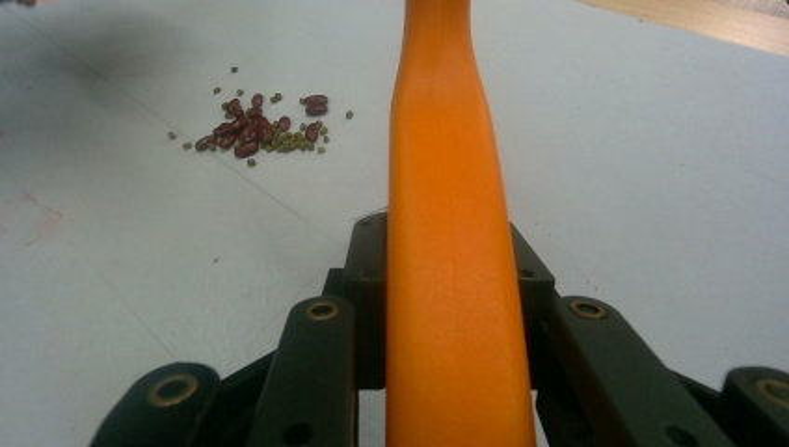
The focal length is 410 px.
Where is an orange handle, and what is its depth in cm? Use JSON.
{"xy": [458, 397], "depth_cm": 6.4}
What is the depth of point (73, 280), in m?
0.215
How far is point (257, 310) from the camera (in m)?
0.199
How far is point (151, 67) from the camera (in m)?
0.323
